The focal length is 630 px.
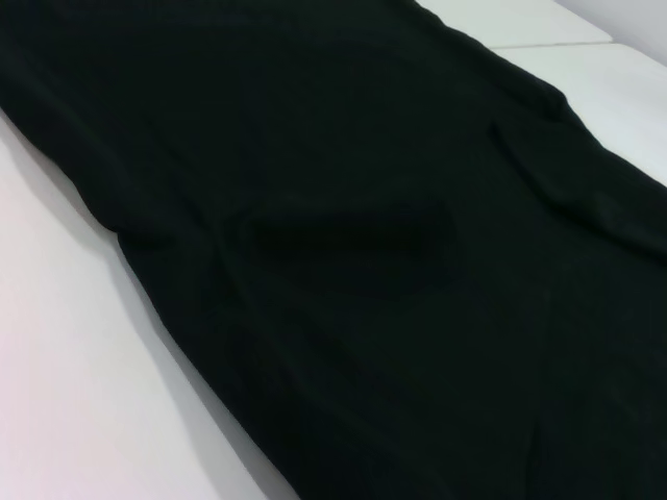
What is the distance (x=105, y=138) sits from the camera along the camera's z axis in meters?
0.335

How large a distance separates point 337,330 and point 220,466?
0.264ft

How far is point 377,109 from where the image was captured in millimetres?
463

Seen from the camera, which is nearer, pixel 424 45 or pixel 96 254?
pixel 96 254

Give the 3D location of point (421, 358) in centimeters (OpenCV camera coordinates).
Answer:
(4.3, 4.8, 28.7)

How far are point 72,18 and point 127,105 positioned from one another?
3.99 inches

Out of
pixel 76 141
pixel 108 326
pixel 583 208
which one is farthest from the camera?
pixel 583 208

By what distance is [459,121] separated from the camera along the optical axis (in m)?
0.491

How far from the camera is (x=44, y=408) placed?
0.222 metres

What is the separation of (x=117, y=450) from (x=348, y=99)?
0.314m

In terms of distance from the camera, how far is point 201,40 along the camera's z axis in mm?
456

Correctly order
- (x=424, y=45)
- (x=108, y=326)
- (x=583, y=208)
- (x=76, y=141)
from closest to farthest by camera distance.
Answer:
(x=108, y=326)
(x=76, y=141)
(x=583, y=208)
(x=424, y=45)

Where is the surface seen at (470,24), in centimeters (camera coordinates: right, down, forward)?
(15.6, -24.9, 69.5)

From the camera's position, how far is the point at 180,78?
1.337 ft

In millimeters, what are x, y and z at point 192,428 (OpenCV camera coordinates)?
(-49, 64, 235)

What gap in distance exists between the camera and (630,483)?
27.2cm

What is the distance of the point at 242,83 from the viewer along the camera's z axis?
42.9 cm

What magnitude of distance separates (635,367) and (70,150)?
0.309 metres

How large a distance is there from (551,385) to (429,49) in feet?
1.250

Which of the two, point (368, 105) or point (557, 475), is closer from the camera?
point (557, 475)

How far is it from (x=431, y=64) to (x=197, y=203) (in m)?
0.326

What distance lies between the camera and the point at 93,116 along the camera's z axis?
34.6 centimetres

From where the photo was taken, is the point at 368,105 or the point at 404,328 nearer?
the point at 404,328
